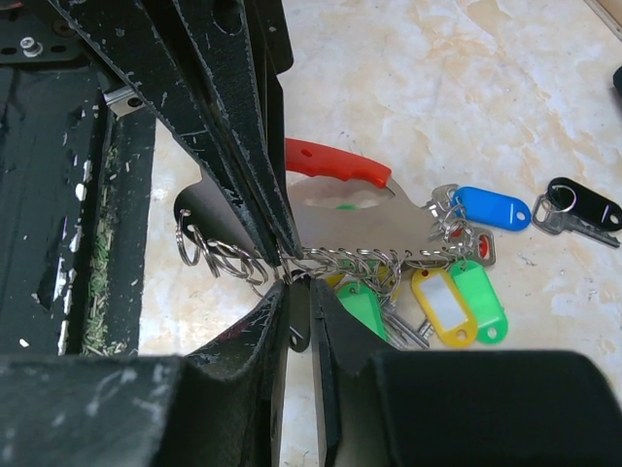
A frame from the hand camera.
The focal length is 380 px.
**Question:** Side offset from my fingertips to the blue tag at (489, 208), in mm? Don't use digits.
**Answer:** right one hundred ten millimetres

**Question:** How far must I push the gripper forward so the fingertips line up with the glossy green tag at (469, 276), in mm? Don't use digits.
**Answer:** forty-one millimetres

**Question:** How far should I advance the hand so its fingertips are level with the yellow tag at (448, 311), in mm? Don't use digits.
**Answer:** twenty-four millimetres

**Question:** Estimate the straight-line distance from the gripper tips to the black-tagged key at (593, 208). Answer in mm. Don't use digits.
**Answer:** one hundred ninety-seven millimetres

